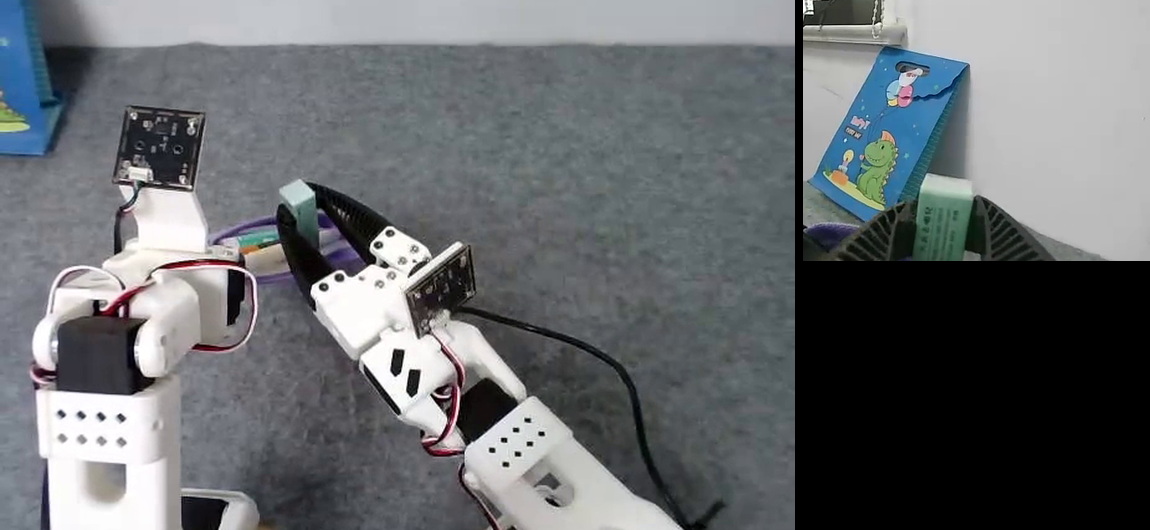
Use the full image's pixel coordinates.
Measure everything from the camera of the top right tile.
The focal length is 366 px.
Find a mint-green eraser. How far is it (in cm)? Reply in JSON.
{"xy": [936, 258], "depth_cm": 11.6}
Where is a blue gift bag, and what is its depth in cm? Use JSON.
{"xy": [892, 144], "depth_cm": 54.0}
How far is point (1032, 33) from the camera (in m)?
0.47
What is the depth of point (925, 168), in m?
0.52
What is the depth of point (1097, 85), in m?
0.43
